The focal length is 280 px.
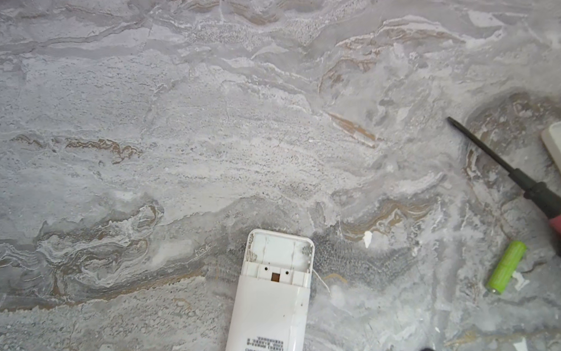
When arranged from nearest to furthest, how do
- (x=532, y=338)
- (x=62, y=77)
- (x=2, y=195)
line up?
1. (x=532, y=338)
2. (x=2, y=195)
3. (x=62, y=77)

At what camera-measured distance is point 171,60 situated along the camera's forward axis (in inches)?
11.59

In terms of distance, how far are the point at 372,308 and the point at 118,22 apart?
359 mm

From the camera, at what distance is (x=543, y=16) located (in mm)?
314

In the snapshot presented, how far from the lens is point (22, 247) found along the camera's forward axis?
22.5 centimetres

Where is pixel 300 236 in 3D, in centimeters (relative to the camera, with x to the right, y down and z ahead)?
(1.6, 4.8, 22.9)

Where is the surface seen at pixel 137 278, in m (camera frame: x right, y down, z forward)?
(-0.114, 0.077, 0.216)

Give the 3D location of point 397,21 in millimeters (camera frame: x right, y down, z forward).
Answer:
(121, -147, 312)

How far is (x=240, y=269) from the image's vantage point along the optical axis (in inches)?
8.28

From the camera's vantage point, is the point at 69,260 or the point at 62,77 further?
the point at 62,77

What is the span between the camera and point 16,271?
218 mm

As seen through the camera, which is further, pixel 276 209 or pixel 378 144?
pixel 378 144

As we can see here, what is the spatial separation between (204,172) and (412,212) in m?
0.181

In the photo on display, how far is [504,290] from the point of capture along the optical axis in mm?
214

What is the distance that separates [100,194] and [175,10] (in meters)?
0.199

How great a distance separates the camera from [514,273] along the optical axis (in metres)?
0.219

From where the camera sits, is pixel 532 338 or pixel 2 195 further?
pixel 2 195

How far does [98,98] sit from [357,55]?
0.257m

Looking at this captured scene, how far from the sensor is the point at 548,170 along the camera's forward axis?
0.251 meters

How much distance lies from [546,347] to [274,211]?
0.222m

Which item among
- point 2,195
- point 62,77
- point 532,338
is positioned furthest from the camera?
point 62,77

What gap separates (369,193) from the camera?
9.56 inches

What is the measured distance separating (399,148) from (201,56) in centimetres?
21.0
